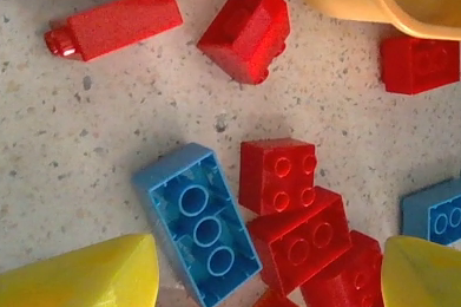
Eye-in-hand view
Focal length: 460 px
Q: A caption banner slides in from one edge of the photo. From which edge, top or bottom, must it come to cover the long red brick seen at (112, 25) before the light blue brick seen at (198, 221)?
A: Top
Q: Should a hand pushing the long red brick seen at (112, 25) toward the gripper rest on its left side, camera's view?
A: Yes
